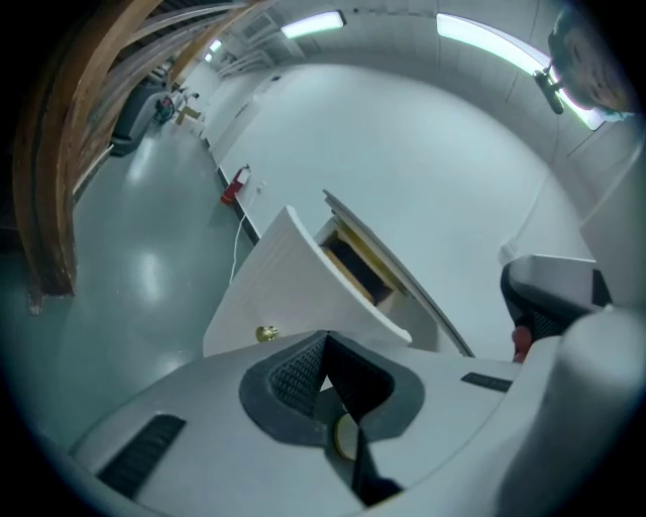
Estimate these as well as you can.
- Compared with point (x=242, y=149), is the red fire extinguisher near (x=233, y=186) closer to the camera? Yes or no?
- Yes.
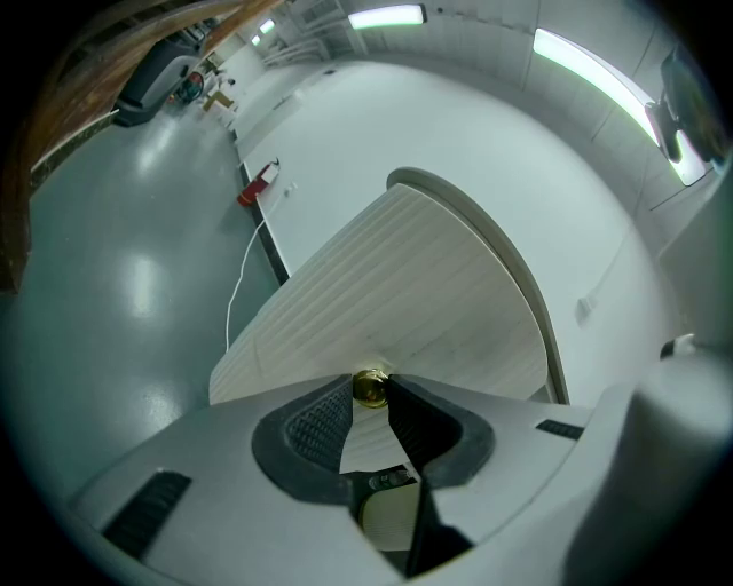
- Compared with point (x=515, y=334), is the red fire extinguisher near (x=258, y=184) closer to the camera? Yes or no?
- No.
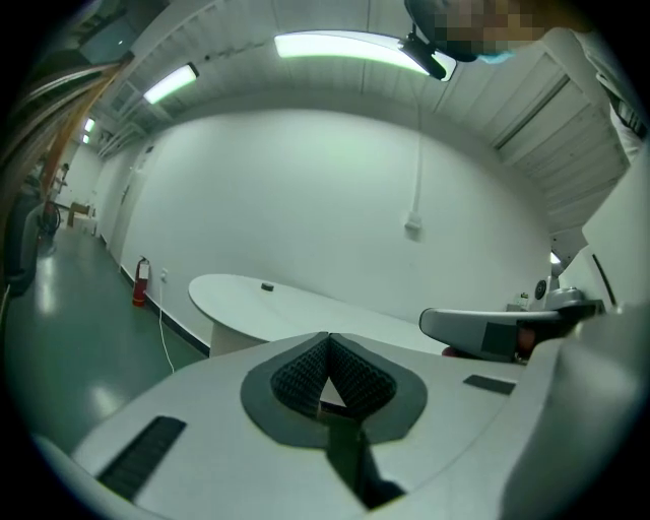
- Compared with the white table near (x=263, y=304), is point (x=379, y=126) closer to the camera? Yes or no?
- No.
